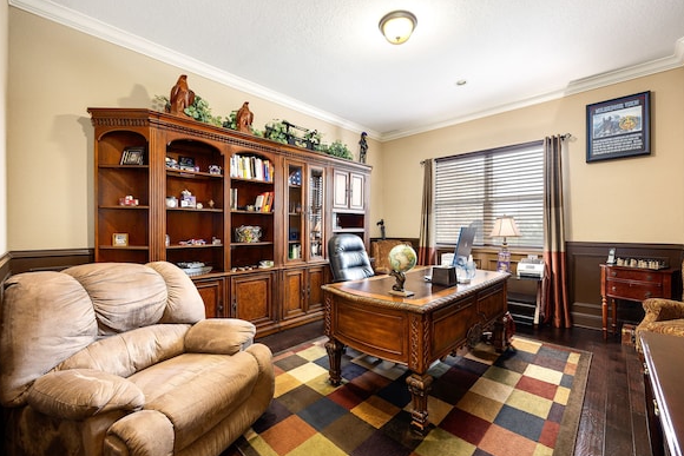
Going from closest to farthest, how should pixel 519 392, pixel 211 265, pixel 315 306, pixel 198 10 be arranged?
pixel 519 392, pixel 198 10, pixel 211 265, pixel 315 306

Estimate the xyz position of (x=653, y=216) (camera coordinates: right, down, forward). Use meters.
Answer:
(3.38, -0.13, 3.06)

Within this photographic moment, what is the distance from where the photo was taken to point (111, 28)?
8.87 feet

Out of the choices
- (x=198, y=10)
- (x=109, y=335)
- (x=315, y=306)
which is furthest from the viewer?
(x=315, y=306)

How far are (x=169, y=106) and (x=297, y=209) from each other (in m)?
1.72

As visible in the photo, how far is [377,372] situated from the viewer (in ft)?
7.94

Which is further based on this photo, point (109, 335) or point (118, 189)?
point (118, 189)

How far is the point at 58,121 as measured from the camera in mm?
2514

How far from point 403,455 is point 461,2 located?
3079mm

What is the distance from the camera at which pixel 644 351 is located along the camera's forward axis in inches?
47.8

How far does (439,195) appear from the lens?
190 inches

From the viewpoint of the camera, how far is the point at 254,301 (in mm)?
3269

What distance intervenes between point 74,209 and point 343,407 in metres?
2.72

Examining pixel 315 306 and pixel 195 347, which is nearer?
pixel 195 347

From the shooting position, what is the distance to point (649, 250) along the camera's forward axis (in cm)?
308

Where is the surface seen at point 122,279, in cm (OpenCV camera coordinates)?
(-131, 31, 181)

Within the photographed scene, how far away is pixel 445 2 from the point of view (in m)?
2.25

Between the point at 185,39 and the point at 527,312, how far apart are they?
16.2 ft

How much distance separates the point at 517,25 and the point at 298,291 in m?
3.48

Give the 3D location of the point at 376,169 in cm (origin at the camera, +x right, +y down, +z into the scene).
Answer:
(66, -110, 552)

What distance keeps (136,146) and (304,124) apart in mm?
2201

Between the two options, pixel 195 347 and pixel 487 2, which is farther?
pixel 487 2

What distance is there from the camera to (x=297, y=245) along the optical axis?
12.5 feet
